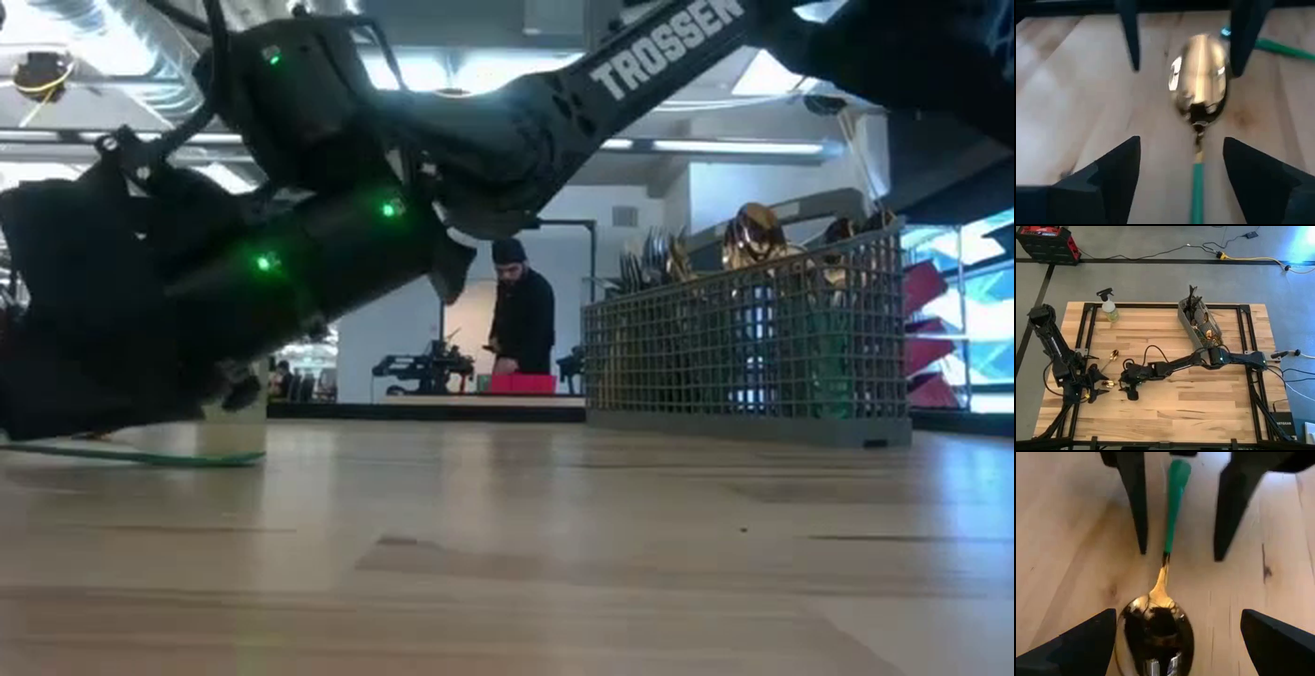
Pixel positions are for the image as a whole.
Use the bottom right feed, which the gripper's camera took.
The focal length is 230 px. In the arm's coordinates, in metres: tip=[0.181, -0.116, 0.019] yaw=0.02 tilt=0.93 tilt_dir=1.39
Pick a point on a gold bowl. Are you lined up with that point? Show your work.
Gold bowl: at (1154, 643)
Going straight down, the gripper lands at: (1161, 632)
Gap right in the picture ≈ -0.003 m
Gap up in the picture ≈ -0.006 m
Picture right, in the arm's axes = (cos(yaw), sin(yaw)) = (cos(0.02), sin(0.02)) = (1.000, 0.020)
Picture up, in the arm's axes = (-sin(yaw), cos(yaw)) = (-0.020, 1.000)
Move = gap right * picture right + gap up * picture up = -0.003 * (1.000, 0.020) + (-0.006) * (-0.020, 1.000) = (-0.003, -0.006) m
Target = tip + move = (0.181, -0.116) + (-0.003, -0.006) = (0.178, -0.122) m
Length of the move = sqrt((-0.003)^2 + (-0.006)^2) = 0.007 m
Lined up (within 0.02 m)? 0.007 < 0.02, so yes
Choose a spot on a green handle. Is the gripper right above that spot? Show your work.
Green handle: at (1172, 500)
Going straight down, the gripper lands at: (1161, 632)
Gap right in the picture ≈ 0.010 m
Gap up in the picture ≈ 0.106 m
Picture right, in the arm's axes = (cos(yaw), sin(yaw)) = (cos(0.02), sin(0.02)) = (1.000, 0.020)
Picture up, in the arm's axes = (-sin(yaw), cos(yaw)) = (-0.020, 1.000)
Move = gap right * picture right + gap up * picture up = 0.010 * (1.000, 0.020) + 0.106 * (-0.020, 1.000) = (0.008, 0.106) m
Target = tip + move = (0.181, -0.116) + (0.008, 0.106) = (0.189, -0.010) m
Length of the move = sqrt(0.008^2 + 0.106^2) = 0.106 m
Lined up (within 0.02 m)? 0.106 >= 0.02, so no
